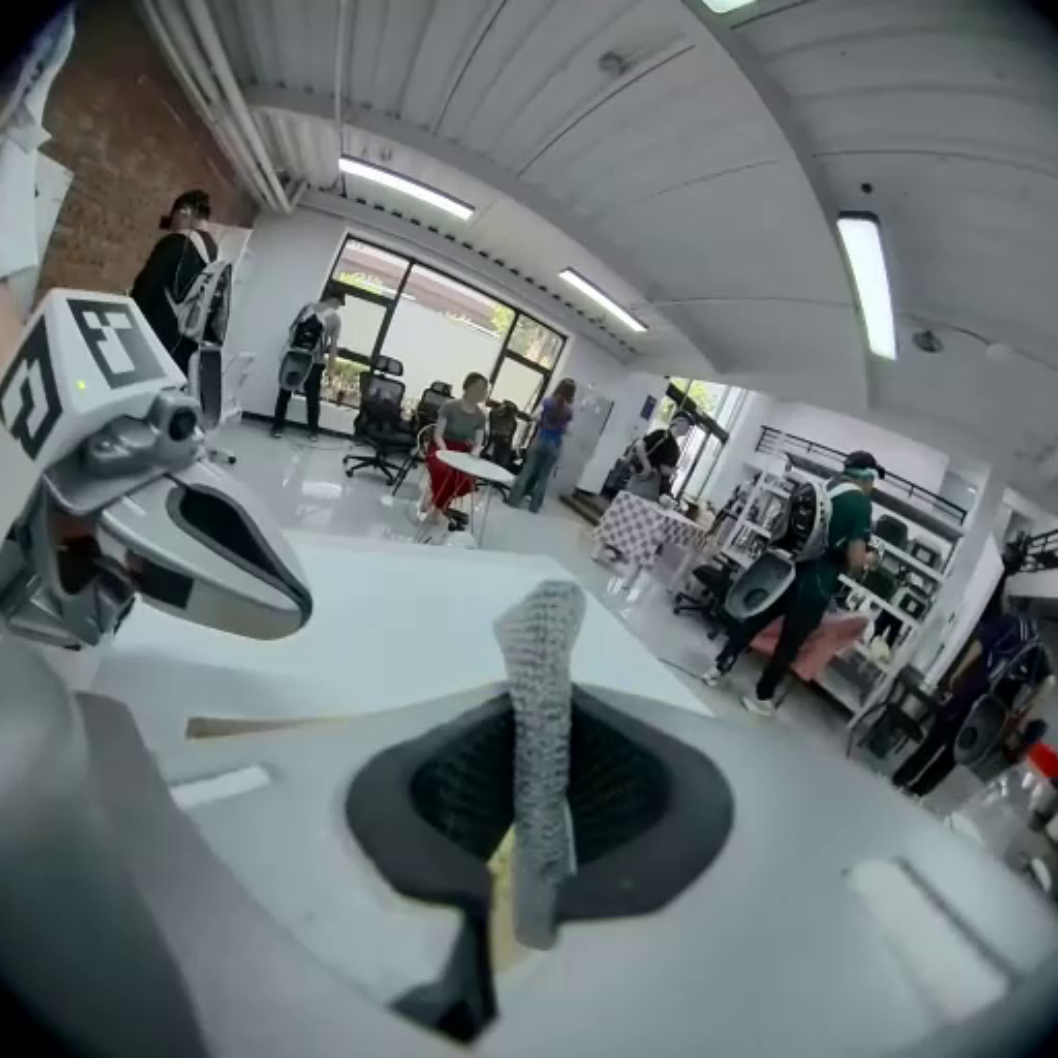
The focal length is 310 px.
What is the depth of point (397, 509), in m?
2.564
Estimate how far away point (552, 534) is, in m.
3.704
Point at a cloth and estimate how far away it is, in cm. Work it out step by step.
Position in the image: (633, 527)
Edge pixels: (636, 560), (665, 508)
Size in pixels = √((665 - 636)² + (560 - 508)²) = 60 px
Physical size ≈ 54.8 cm
Distance from the camera = focal length · physical size / size in pixels = 310 · 54.8 / 60 = 283.1 cm
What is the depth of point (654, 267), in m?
2.430
